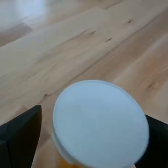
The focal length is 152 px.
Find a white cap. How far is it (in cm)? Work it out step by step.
Pixel: (100, 122)
Endpoints: (52, 123), (148, 123)
Apparent span = 148 - 52 = 96 px
True span: about 4.3 cm
Distance = focal length * true span / apparent span = 152 * 4.3 / 96 = 6.8 cm
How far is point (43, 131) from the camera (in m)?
0.132
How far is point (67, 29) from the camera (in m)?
0.231
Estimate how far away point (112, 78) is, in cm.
17.8
